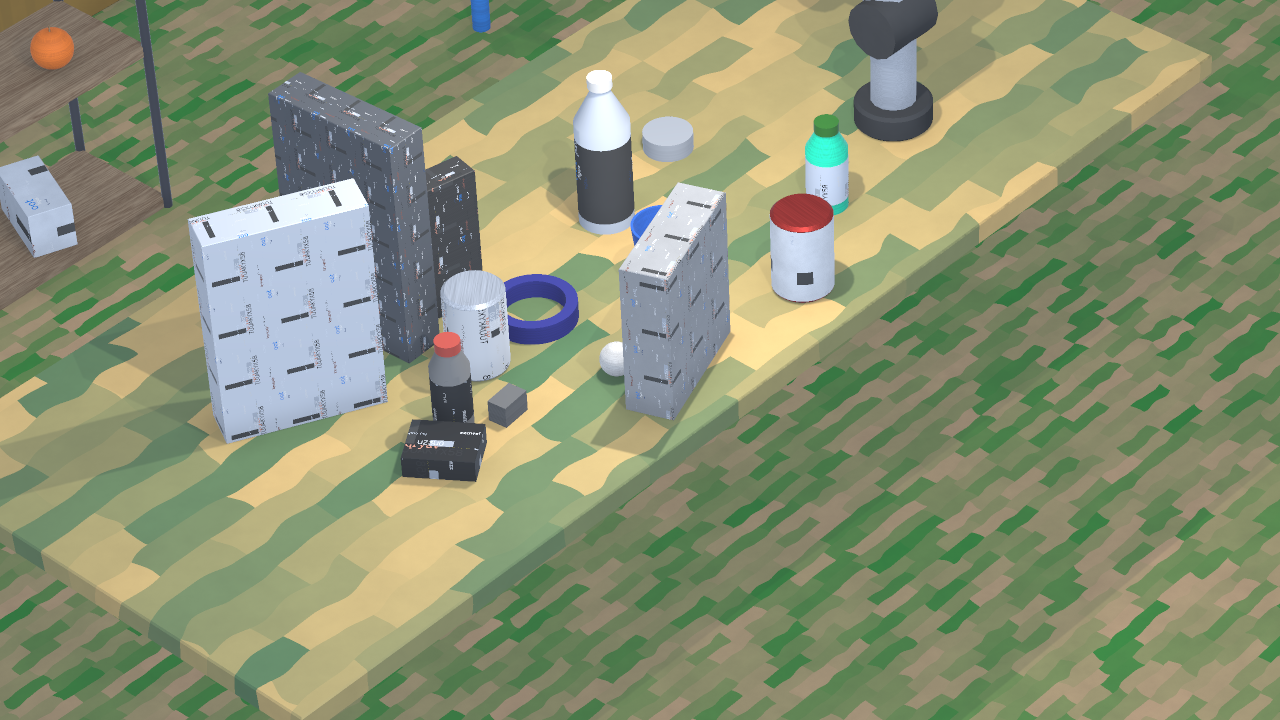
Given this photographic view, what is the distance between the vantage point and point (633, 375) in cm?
478.8

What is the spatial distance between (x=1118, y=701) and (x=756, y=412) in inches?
29.27

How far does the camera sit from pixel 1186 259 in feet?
19.894

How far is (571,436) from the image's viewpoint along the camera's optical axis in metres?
4.792

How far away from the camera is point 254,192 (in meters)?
6.279

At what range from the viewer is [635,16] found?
5.450m

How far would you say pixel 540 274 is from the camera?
4.990 m

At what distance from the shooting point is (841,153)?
505.1 centimetres

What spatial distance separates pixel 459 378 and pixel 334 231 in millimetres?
222

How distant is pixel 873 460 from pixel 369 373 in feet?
3.672

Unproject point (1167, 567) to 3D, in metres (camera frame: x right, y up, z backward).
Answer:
(0.688, -0.271, -5.548)

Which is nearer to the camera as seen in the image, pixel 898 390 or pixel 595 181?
pixel 595 181

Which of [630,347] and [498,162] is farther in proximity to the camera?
[498,162]

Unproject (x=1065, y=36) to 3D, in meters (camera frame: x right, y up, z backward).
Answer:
(0.538, 0.409, -5.377)

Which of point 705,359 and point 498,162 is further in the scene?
point 498,162

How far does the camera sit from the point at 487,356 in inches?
191.00

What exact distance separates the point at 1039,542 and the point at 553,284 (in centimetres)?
94.2
